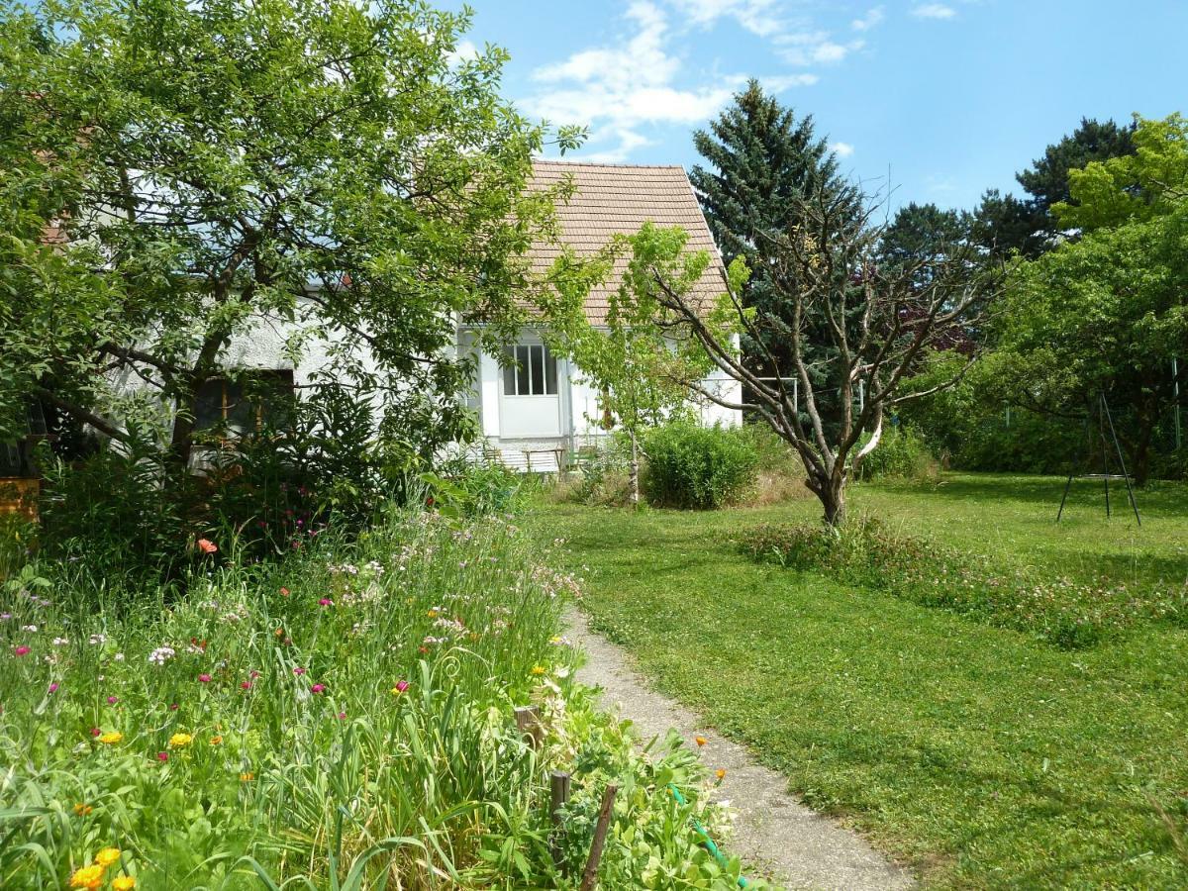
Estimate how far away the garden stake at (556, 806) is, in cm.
296.9
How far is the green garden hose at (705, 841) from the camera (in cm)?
321.4
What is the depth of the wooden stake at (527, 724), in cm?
346.5
